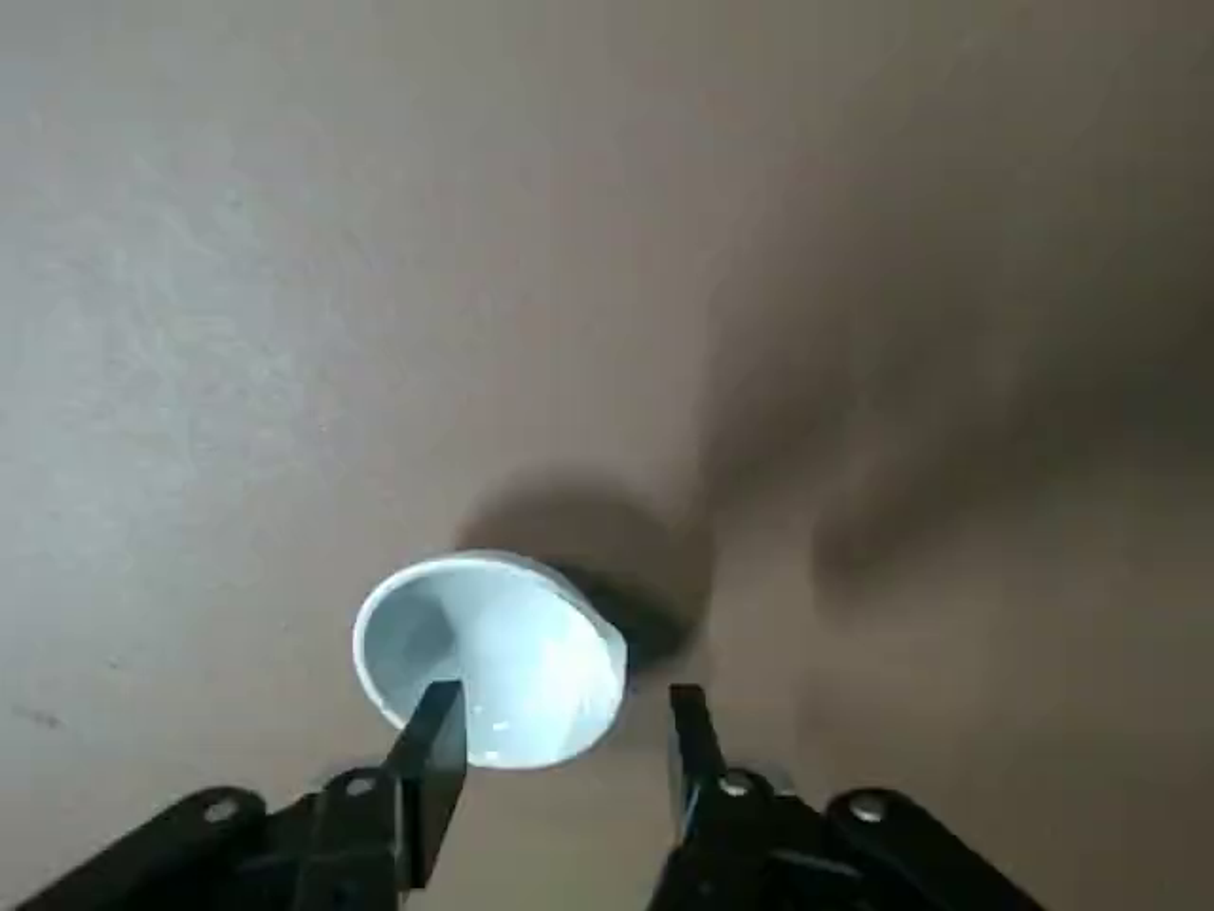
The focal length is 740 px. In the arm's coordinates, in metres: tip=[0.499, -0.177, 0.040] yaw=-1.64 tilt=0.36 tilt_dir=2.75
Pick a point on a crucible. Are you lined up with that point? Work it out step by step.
Crucible: at (539, 665)
Spot straight below the gripper: (582, 657)
Error right in the picture ≈ -0.012 m
Error up in the picture ≈ -0.009 m
Picture right, in the arm's axes = (cos(yaw), sin(yaw)) = (cos(-1.64), sin(-1.64)) = (-0.069, -0.998)
Picture up, in the arm's axes = (-sin(yaw), cos(yaw)) = (0.998, -0.069)
Move = error right × picture right + error up × picture up = -0.012 × (-0.069, -0.998) + (-0.009) × (0.998, -0.069) = (-0.008, 0.013) m
New position = tip + move = (0.499, -0.177) + (-0.008, 0.013) = (0.491, -0.164) m
Distance to move = √((-0.008)² + 0.013²) = 0.015 m
Lined up (within 0.02 m)? 0.015 < 0.02, so yes
